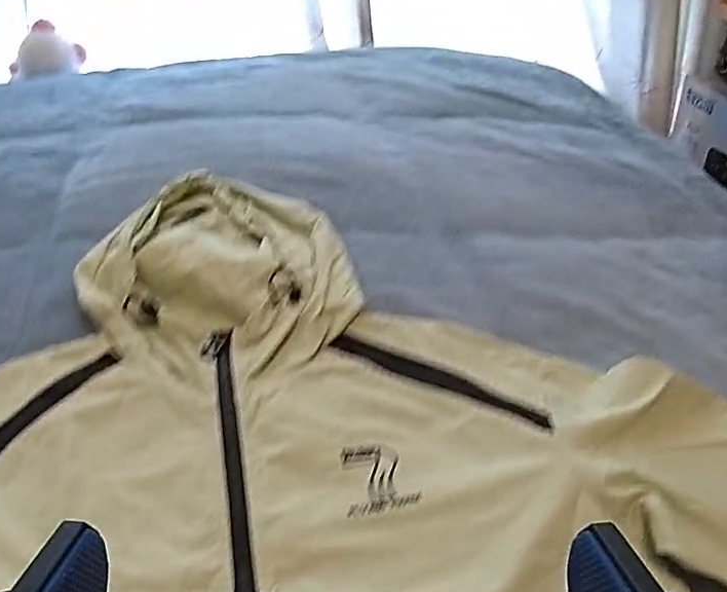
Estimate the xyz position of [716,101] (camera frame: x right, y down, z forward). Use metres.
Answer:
(0.821, -0.472, 1.271)

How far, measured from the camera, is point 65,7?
4.043 feet

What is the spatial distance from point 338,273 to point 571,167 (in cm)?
46.6

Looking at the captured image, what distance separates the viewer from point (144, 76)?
3.810 ft

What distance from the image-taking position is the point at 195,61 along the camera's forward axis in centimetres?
123.2

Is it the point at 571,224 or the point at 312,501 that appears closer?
the point at 312,501

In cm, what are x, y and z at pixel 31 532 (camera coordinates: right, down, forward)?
(-22.7, 15.8, 36.9)

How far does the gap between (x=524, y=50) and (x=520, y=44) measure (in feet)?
0.06

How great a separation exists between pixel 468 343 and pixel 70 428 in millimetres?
344

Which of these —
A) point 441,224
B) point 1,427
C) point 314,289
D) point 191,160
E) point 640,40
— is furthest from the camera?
point 640,40

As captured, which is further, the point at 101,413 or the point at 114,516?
the point at 101,413

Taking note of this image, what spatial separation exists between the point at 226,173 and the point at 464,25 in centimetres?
81.0

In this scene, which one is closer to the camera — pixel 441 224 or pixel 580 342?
pixel 580 342

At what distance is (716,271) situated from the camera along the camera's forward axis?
703 mm

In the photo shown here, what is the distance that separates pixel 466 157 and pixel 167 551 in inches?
26.76

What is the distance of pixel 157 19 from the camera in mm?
1272

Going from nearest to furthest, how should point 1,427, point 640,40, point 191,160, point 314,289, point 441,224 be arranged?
point 1,427, point 314,289, point 441,224, point 191,160, point 640,40

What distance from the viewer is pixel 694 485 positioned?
1.384 ft

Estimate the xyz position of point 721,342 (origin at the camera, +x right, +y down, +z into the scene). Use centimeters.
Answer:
(37.7, 4.0, 59.1)

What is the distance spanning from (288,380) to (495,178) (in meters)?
0.46

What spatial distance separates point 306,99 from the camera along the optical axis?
1.03 metres

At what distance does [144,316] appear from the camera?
21.45 inches

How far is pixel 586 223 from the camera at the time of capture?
0.76m
